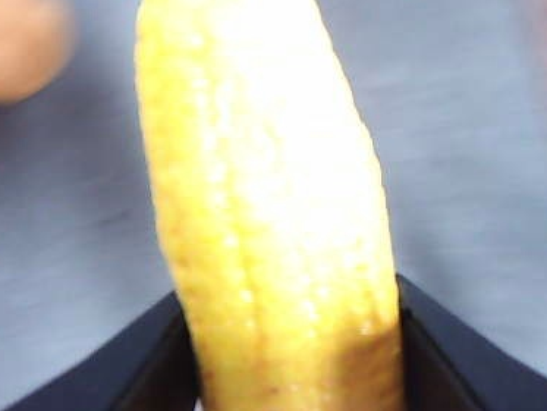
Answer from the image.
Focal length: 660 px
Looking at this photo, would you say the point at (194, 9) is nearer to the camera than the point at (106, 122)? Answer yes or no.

Yes

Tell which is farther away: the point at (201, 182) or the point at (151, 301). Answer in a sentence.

I think the point at (151, 301).

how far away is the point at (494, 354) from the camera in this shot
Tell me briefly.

Somewhere near 10.9 cm.

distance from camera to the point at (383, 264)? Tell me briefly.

11.5 cm.

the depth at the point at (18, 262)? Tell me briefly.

Depth: 30.1 cm.

